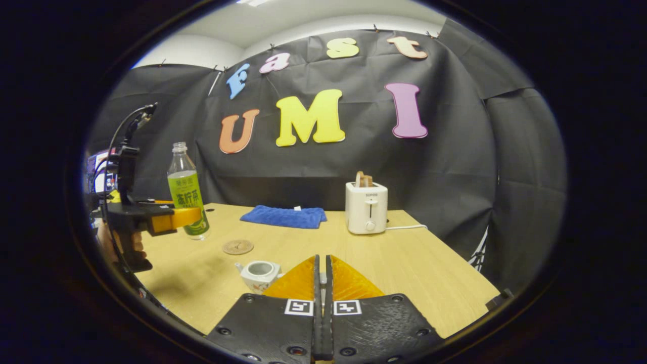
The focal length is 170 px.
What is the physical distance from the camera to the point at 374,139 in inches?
25.06

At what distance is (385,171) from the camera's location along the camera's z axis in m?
0.661

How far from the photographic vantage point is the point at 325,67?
2.199ft

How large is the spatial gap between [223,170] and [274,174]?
0.398 metres

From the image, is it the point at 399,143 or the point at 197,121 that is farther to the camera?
the point at 197,121

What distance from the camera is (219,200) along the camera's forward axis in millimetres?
928

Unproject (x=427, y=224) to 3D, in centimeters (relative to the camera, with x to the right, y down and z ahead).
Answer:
(47.2, 19.7, 61.7)

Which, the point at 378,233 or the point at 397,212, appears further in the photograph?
the point at 397,212

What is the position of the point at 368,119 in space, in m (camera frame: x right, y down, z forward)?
(0.187, -0.339, 0.634)

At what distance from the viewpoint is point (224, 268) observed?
0.267m

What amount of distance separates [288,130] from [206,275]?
772 mm

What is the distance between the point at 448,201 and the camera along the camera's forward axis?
1.820ft

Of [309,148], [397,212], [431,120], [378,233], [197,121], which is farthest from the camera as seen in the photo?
[197,121]

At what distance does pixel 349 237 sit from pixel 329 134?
51.0 centimetres

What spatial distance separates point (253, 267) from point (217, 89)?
59.02 inches

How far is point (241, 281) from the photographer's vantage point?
0.761 feet

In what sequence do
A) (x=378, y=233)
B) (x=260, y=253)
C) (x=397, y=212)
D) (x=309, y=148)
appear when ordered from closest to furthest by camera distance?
(x=260, y=253), (x=378, y=233), (x=397, y=212), (x=309, y=148)

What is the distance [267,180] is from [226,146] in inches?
16.91

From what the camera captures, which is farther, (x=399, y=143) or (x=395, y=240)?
(x=399, y=143)

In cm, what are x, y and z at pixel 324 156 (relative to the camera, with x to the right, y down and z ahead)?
(-0.4, -15.6, 72.6)

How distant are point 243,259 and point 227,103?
1.192 meters

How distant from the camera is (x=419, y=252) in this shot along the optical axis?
0.326 m

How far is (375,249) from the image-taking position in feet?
1.250
